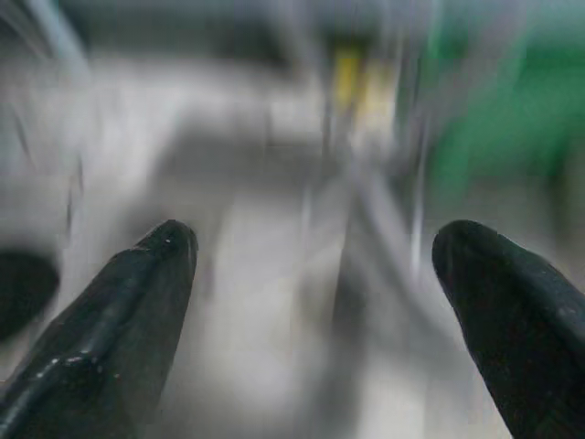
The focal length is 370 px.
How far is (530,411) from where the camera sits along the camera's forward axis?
64 mm

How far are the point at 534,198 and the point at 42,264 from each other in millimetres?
1146

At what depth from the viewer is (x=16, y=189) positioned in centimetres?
93.3

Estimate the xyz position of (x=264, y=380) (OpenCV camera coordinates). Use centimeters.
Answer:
(-5.4, 33.4, 75.2)

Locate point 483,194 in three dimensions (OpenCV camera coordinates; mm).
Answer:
(469, -50, 904)

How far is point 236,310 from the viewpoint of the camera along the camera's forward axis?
0.78 metres

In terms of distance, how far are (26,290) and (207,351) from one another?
41.2 cm

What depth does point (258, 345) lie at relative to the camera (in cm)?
76.5

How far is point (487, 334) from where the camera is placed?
0.250 ft

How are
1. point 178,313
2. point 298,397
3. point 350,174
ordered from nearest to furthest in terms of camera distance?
point 178,313, point 298,397, point 350,174

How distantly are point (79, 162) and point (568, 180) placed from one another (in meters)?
1.21

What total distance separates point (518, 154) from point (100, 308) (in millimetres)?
1031

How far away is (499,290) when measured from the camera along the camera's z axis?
72 millimetres

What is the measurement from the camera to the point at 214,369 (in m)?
0.76

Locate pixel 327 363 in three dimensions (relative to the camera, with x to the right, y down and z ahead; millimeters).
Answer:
(74, 303, 757)

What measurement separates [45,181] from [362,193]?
31.52 inches

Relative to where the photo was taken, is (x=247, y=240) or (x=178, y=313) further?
(x=247, y=240)

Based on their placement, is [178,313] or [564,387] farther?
[178,313]

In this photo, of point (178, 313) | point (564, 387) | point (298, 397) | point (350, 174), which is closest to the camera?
point (564, 387)

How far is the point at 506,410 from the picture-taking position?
71 mm

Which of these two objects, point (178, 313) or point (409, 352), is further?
point (409, 352)

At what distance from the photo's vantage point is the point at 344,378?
2.458ft

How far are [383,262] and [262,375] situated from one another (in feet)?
1.16
